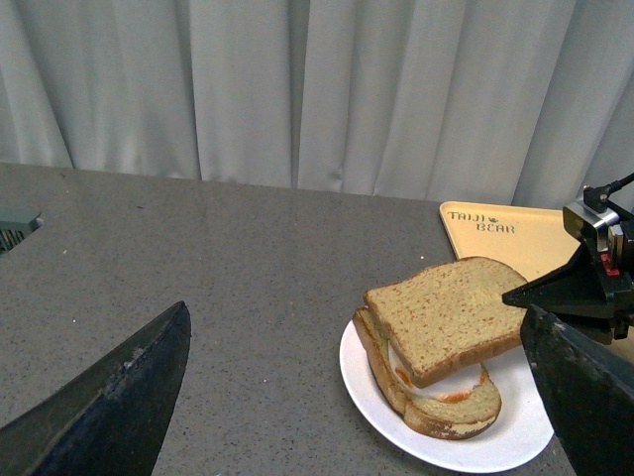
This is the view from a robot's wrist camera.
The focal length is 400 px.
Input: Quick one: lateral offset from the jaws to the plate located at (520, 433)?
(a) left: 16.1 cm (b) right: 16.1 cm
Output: (b) right: 16.1 cm
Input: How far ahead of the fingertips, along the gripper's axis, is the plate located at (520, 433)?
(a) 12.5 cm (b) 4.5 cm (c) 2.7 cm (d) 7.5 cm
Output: (a) 12.5 cm
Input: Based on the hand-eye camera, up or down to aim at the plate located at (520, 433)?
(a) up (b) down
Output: (b) down
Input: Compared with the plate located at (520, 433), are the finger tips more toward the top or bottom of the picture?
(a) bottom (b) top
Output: (b) top
